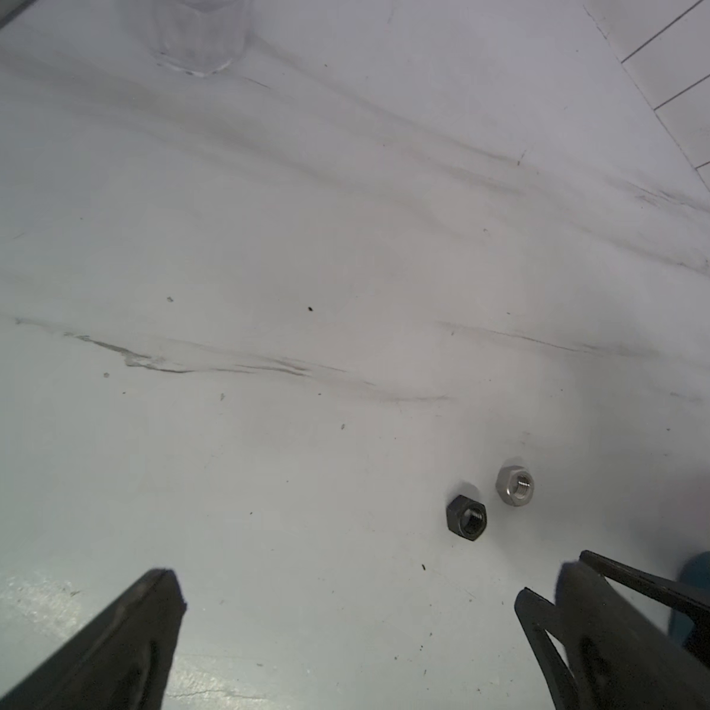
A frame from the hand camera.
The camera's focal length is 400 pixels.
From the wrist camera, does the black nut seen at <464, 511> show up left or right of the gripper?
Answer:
Pretty sure it's right.
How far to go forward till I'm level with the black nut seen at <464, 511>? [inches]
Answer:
The black nut seen at <464, 511> is 5 in ahead.
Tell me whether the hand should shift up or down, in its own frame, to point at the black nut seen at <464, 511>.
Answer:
For pointing at the black nut seen at <464, 511>, the required vertical shift in the gripper's frame is down.
